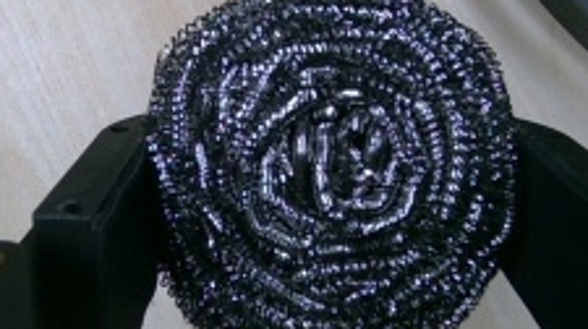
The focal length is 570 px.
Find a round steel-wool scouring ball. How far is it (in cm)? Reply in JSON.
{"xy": [330, 131], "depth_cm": 7.9}
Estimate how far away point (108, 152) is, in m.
0.085
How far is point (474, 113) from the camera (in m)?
0.081
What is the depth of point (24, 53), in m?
0.180
